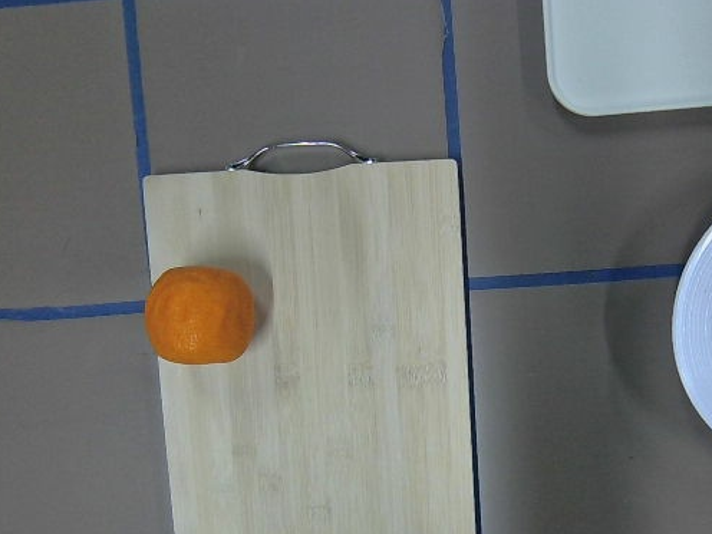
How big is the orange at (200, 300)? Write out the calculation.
Physical size ≈ 6.8 cm
Opposite edges: (200, 266), (200, 363)
Size in pixels = 363 - 266 = 97 px
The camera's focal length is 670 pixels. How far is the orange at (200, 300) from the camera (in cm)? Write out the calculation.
Depth = focal length × physical size / size in pixels = 670 × 6.8 / 97 = 47.0 cm
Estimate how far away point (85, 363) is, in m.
0.54
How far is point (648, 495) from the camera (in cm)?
53.3
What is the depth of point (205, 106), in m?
0.51
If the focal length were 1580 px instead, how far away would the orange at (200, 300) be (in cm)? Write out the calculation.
Depth = focal length × physical size / size in pixels = 1580 × 6.8 / 97 = 110.8 cm
